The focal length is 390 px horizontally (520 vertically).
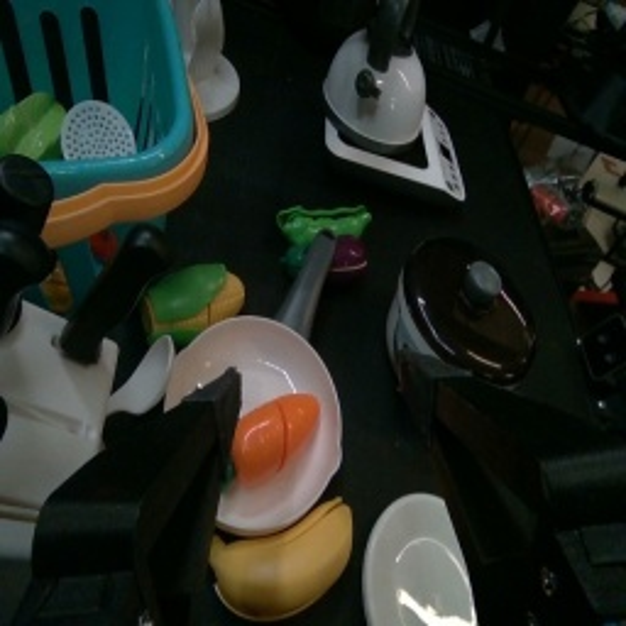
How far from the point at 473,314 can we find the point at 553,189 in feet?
2.59

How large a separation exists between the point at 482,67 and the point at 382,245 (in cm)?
66.2

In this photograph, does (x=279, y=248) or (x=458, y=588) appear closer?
(x=458, y=588)

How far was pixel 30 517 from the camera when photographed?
0.410 feet

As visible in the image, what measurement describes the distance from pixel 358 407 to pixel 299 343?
0.07 meters

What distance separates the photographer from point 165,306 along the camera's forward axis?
269 mm

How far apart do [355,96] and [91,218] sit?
12.77 inches

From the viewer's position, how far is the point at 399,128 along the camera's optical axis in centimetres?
44.5

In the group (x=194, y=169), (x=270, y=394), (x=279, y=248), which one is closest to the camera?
(x=194, y=169)

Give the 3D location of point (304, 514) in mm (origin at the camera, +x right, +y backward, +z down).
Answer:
(-6, -235, 92)

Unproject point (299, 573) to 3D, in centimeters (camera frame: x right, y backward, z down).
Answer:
(-0.8, -21.5, 10.9)

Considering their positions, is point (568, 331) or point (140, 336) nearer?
point (140, 336)

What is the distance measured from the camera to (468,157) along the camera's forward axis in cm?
57.0

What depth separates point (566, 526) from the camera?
0.233 ft

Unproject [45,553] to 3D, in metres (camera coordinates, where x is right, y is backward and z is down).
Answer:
(-0.048, -0.068, 0.032)

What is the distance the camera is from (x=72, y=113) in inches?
13.49

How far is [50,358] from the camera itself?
0.481 feet

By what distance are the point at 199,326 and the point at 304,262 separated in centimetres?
9.6

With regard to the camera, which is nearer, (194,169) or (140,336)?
(194,169)

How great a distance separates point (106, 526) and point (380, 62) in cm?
42.5

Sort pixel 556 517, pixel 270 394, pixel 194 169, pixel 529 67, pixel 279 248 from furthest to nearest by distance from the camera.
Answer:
1. pixel 529 67
2. pixel 279 248
3. pixel 270 394
4. pixel 194 169
5. pixel 556 517

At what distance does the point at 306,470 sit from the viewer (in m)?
0.26

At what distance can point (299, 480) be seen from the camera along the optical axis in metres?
0.25
